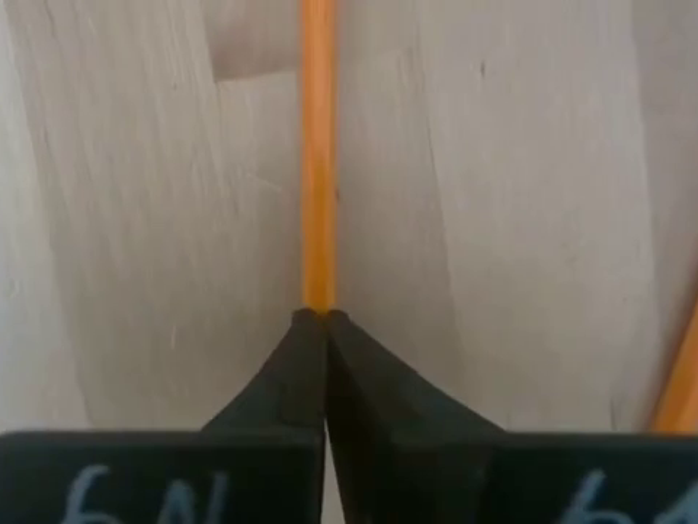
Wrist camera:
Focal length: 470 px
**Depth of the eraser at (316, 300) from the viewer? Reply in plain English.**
It's roughly 10.9 cm from the lens.

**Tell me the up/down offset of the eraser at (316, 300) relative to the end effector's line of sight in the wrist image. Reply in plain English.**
The eraser at (316, 300) is 0.9 cm up.

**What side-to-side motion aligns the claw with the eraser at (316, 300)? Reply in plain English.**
Approximately 0.2 cm left.

